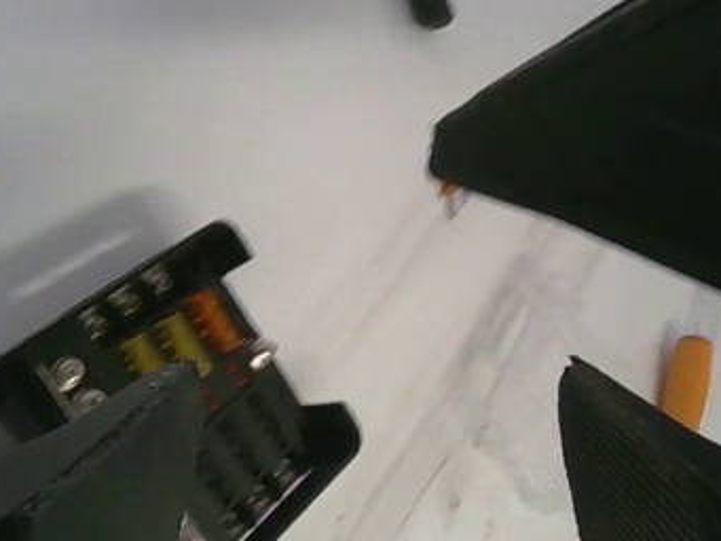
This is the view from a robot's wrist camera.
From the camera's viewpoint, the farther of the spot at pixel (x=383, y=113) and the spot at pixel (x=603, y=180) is the spot at pixel (x=383, y=113).
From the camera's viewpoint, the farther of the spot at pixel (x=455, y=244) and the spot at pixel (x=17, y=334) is the spot at pixel (x=455, y=244).
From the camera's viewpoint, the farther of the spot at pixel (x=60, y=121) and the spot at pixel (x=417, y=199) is the spot at pixel (x=417, y=199).
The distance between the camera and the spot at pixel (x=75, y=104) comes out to 26.2 cm.
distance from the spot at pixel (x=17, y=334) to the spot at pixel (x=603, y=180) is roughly 16.7 cm
